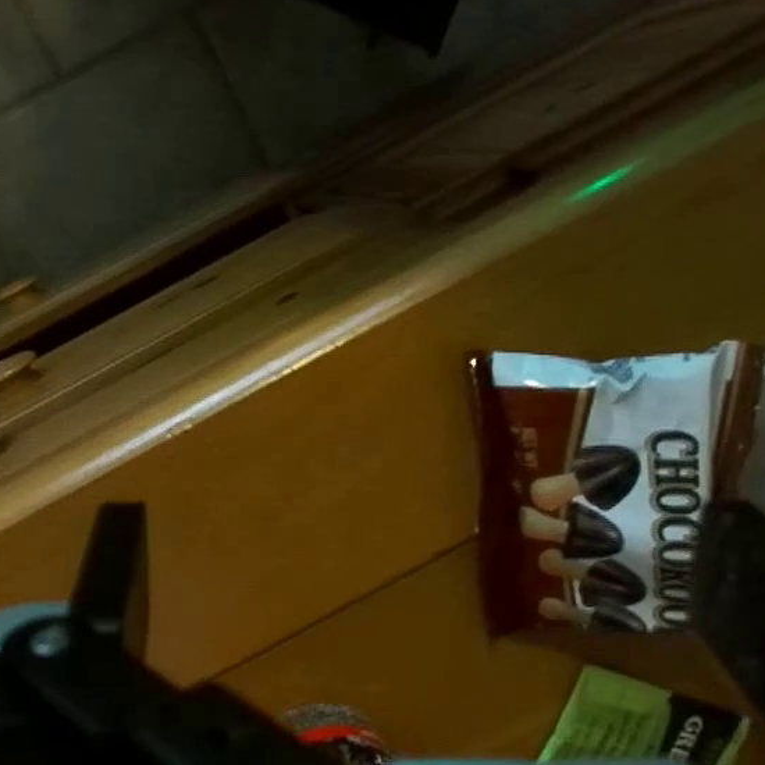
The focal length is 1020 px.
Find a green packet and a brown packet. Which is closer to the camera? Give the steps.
Green packet: pixel (625, 718), depth ≈ 36.2 cm
Brown packet: pixel (612, 436), depth ≈ 30.6 cm
Compare the depths: 30.6 < 36.2
Answer: brown packet
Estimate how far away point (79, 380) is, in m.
0.570
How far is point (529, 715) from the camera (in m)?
0.359
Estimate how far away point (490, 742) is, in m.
0.360
